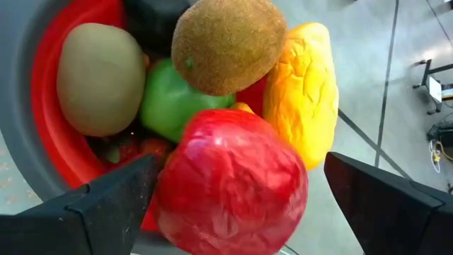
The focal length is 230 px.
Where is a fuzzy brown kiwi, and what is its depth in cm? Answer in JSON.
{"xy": [230, 42], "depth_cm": 11.6}
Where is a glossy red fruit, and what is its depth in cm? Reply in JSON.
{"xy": [233, 180], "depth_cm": 9.2}
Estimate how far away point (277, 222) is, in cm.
9.7
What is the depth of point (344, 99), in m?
2.20
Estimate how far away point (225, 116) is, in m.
0.11
